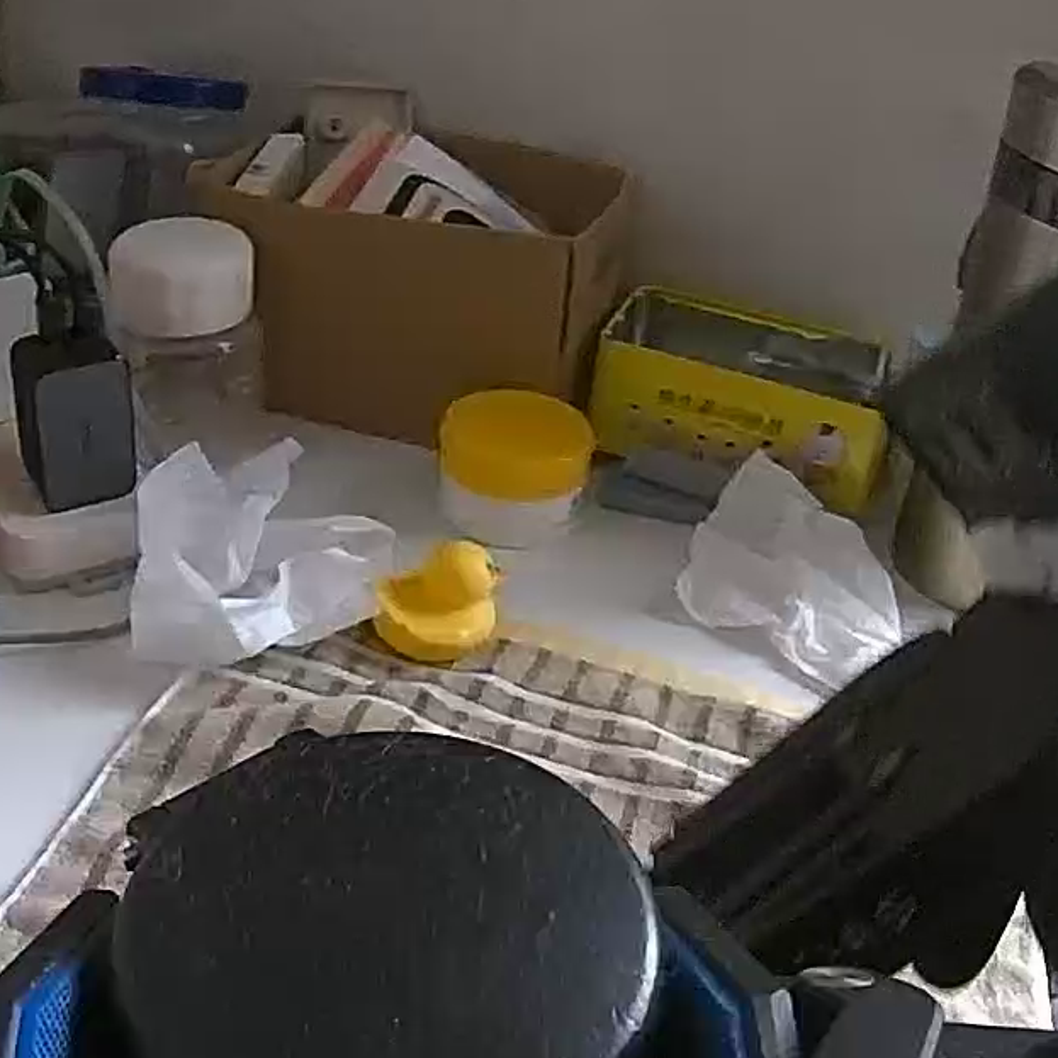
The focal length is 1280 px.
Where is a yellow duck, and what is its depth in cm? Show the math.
Location: (438, 612)
Edge pixels: (379, 639), (496, 573)
Span in the image = √((496 − 379)² + (639 − 573)²) = 134 px
True span ≈ 5.0 cm
Distance from the camera = focal length × true span ÷ span in the image = 1280 × 5.0 ÷ 134 = 47.8 cm
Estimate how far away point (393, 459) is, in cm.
60.0
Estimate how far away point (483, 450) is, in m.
0.54
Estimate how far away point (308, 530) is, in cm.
47.9
